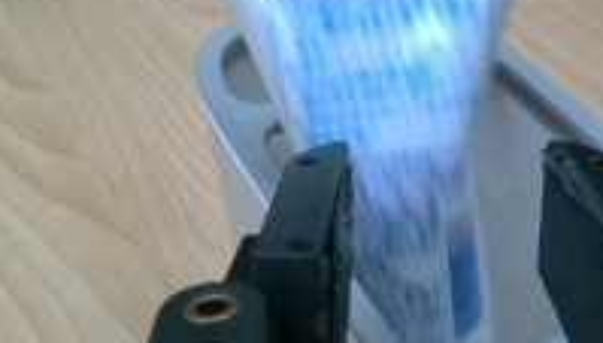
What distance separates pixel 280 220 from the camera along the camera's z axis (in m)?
0.080

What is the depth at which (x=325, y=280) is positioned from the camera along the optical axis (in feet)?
0.243

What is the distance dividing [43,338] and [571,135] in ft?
0.619

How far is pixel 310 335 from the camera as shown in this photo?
75mm

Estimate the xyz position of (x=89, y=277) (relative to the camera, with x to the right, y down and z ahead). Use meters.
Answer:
(-0.077, 0.039, 0.257)

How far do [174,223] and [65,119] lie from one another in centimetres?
8.3

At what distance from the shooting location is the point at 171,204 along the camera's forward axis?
28.0 cm

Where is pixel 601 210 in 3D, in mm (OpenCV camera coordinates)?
(36, 5, 75)

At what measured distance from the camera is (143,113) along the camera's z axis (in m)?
0.317

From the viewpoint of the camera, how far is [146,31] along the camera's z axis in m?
0.360

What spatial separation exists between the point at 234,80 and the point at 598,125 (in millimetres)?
86

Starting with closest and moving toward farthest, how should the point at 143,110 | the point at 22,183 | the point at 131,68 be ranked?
the point at 22,183 < the point at 143,110 < the point at 131,68

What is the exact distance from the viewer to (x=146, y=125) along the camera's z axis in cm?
31.2

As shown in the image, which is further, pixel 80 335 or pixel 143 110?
pixel 143 110

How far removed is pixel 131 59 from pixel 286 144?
0.227m

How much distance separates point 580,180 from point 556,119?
7.7 centimetres

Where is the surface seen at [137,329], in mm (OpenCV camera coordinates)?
(-56, 55, 242)

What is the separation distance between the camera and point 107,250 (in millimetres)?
266

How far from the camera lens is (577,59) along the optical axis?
34.1 centimetres

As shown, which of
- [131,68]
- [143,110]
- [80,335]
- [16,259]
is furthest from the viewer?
[131,68]

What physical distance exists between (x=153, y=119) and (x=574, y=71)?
0.215 meters

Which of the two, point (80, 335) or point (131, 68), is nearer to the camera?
point (80, 335)
